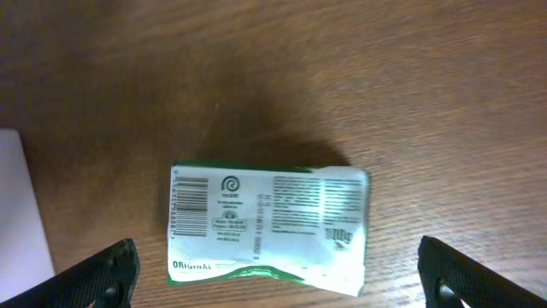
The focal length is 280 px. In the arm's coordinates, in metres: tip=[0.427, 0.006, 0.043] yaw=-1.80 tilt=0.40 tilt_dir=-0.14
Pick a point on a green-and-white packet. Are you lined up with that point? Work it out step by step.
Green-and-white packet: at (269, 226)
Going straight down, the gripper lands at: (272, 233)
Error right in the picture ≈ -0.002 m
Error up in the picture ≈ 0.003 m
Picture right, in the arm's axes = (cos(yaw), sin(yaw)) = (cos(-1.80), sin(-1.80)) = (-0.227, -0.974)
Picture up, in the arm's axes = (-sin(yaw), cos(yaw)) = (0.974, -0.227)
Move = error right × picture right + error up × picture up = -0.002 × (-0.227, -0.974) + 0.003 × (0.974, -0.227) = (0.003, 0.001) m
Target = tip + move = (0.427, 0.006) + (0.003, 0.001) = (0.430, 0.007) m
Distance to move = √(0.003² + 0.001²) = 0.003 m
Lined up (within 0.02 m)? 0.003 < 0.02, so yes
